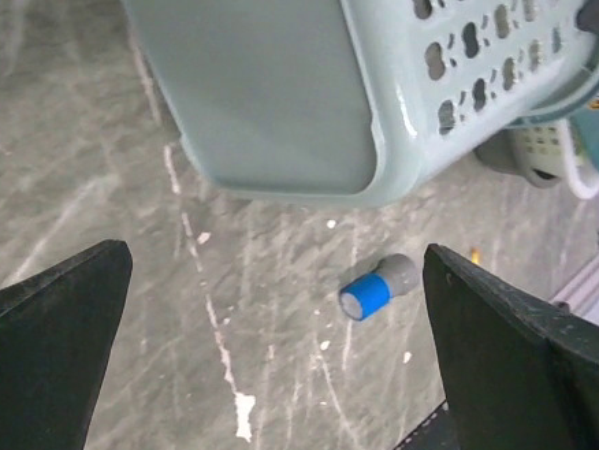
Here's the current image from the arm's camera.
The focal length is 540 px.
camera to the small blue-capped bottle distance pls
A) 173.2cm
B) 43.0cm
C) 86.3cm
D) 347.3cm
B)

From the wrist camera, does the small blue-capped bottle show up left or right of the gripper?
A) left
B) right
B)

